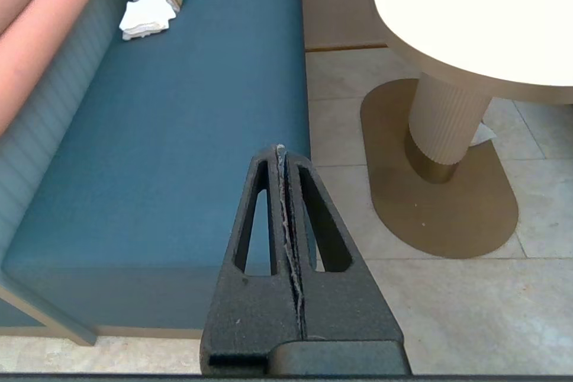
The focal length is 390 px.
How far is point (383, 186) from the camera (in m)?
1.16
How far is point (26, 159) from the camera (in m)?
0.69
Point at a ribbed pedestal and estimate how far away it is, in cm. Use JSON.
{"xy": [446, 128], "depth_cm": 99.7}
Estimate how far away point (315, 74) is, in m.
1.54
